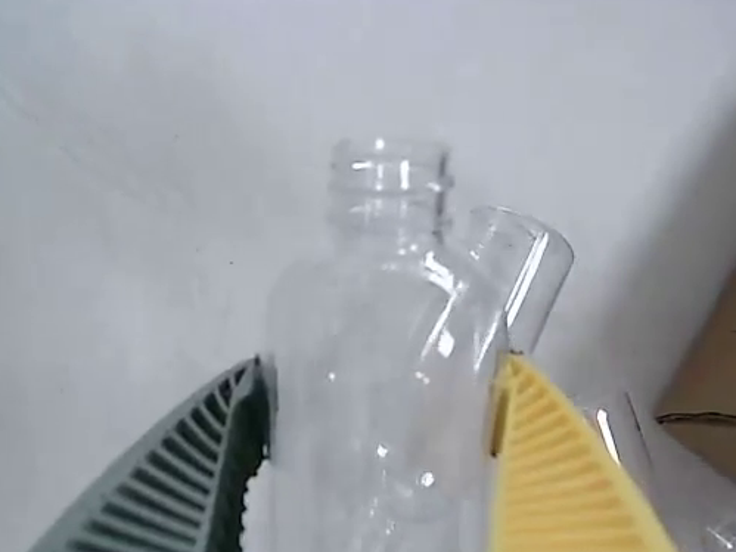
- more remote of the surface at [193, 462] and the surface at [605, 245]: The surface at [605, 245].
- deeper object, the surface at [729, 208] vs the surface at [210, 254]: The surface at [729, 208].
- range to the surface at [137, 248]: 21.8 cm.
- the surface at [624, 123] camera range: 26.0 cm.
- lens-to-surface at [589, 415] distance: 23.4 cm.
